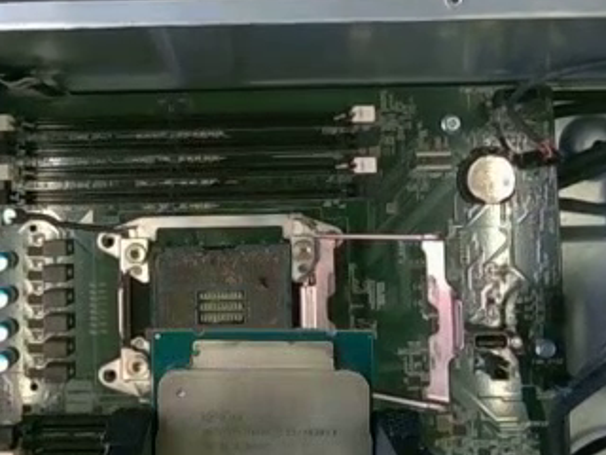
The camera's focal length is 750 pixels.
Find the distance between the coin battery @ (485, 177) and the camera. It's 0.322 metres away.
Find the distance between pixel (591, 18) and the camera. It's 0.178 metres away.
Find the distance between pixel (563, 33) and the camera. It's 0.234 metres away.
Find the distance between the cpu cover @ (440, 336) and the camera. It's 0.326 metres away.
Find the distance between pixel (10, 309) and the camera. It's 0.310 metres away.
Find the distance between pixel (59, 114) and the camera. It's 0.309 metres away.
